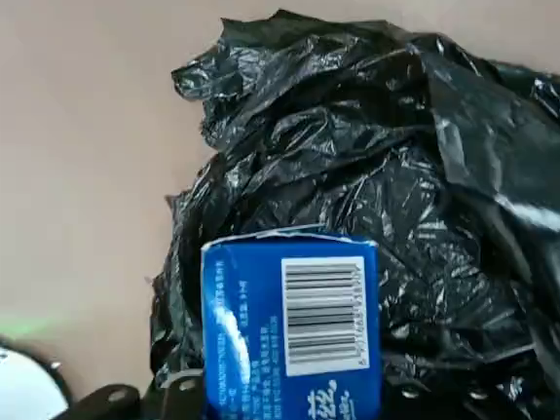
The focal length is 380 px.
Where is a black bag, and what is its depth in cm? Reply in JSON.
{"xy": [477, 166], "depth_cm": 14.3}
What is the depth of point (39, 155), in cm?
36.7
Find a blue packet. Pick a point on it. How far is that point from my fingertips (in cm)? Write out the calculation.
Where the fingertips would meet: pixel (293, 352), depth ≈ 15.6 cm
Blue packet: pixel (290, 309), depth ≈ 9.5 cm
Ahead = object depth − fingertip depth = 9.5 − 15.6 = -6.1 cm
Right of the fingertips ≈ 0.3 cm
Down from the fingertips ≈ -3.1 cm
Straight-line distance = √(ahead² + right² + down²) = √((-6.1)² + 0.3² + (-3.1)²) = 6.8 cm
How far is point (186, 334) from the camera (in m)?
0.290
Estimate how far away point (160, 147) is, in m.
0.326
